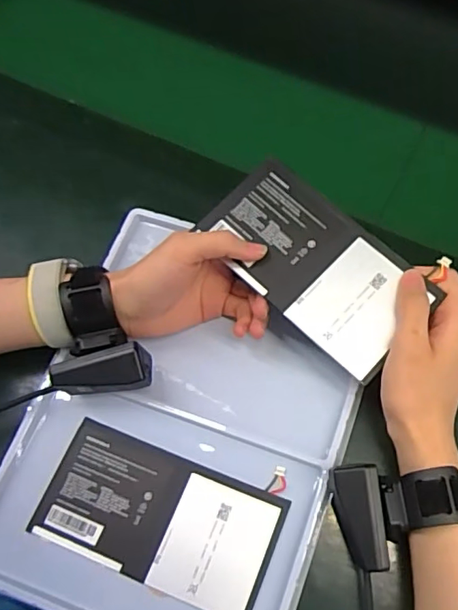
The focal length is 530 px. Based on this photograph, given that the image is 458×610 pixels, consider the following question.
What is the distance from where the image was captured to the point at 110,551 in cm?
37.6

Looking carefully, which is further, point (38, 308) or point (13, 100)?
point (13, 100)

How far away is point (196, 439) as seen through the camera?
1.322ft

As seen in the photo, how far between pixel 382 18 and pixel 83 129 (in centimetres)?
35.4

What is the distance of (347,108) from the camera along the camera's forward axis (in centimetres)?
54.5

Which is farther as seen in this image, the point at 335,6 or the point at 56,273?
the point at 335,6

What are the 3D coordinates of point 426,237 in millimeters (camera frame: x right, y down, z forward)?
(175, -59, 465)

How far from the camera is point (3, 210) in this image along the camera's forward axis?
51.7 centimetres

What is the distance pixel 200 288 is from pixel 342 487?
0.185m

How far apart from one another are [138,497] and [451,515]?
0.220 m

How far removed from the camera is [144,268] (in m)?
0.380

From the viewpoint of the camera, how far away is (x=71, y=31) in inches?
24.90

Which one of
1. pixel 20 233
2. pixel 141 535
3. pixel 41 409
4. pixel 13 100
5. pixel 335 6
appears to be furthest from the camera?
pixel 335 6

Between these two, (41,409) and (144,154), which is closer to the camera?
(41,409)

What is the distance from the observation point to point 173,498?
388mm

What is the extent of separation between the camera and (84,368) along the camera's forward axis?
0.392m

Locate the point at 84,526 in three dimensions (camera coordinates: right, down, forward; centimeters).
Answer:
(-10.7, 16.4, 38.6)

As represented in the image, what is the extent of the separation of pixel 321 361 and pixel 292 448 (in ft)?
0.252

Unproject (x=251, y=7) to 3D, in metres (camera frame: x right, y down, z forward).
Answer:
(0.028, -0.349, 0.655)

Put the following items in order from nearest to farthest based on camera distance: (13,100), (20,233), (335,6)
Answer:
(20,233), (13,100), (335,6)

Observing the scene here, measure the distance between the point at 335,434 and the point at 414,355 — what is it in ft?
0.300

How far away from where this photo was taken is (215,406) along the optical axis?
16.12 inches

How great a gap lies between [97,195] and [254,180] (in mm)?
171
